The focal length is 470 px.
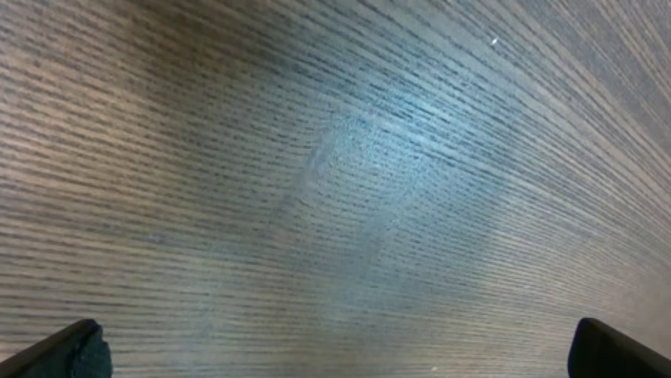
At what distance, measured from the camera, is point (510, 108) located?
0.478ft

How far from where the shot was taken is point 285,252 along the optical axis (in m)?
0.139

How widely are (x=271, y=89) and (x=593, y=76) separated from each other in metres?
0.114

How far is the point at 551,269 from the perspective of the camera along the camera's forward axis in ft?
0.730

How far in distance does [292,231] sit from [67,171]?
6.0 cm

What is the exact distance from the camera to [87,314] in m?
0.120

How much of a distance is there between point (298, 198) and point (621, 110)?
0.430ft

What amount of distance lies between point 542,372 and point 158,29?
1.017 feet

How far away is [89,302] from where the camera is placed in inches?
4.67

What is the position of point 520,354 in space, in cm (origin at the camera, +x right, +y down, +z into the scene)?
(10.6, 9.4, 26.5)

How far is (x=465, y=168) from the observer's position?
153 millimetres

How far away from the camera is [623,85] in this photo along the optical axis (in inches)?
6.50

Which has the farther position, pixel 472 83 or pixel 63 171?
pixel 472 83

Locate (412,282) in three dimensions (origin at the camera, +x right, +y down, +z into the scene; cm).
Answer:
(2.9, 3.5, 17.6)

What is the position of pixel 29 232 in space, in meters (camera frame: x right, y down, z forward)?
(-0.067, 0.009, 0.102)

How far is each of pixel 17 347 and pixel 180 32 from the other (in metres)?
0.089

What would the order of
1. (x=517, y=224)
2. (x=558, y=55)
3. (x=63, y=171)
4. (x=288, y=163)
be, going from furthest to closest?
1. (x=517, y=224)
2. (x=558, y=55)
3. (x=288, y=163)
4. (x=63, y=171)

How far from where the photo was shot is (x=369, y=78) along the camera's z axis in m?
0.117

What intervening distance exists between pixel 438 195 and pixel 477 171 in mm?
16

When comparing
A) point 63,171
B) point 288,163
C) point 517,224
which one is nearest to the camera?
point 63,171

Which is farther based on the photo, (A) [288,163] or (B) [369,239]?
(B) [369,239]

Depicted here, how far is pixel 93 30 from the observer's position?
86 mm
